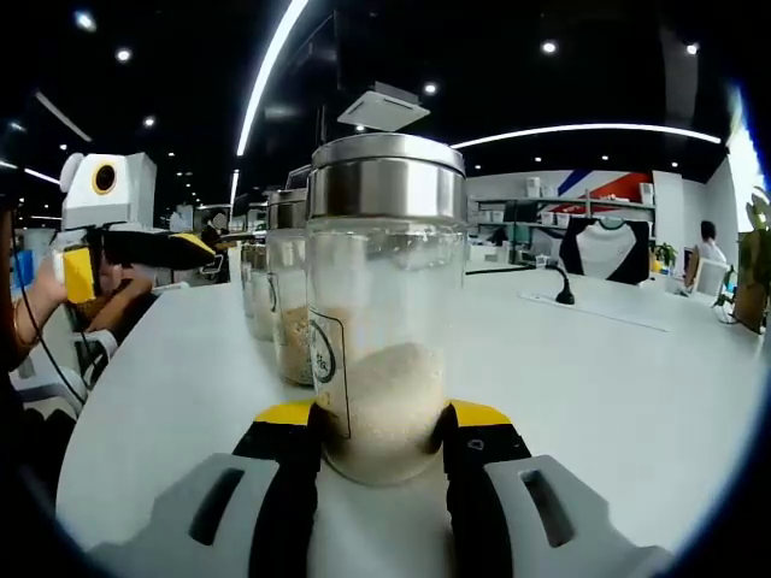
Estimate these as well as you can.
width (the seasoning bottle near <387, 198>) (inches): 1.8
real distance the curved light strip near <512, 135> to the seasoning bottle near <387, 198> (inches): 163.4
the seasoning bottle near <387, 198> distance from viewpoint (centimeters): 6.3
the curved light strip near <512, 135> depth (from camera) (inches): 115.7
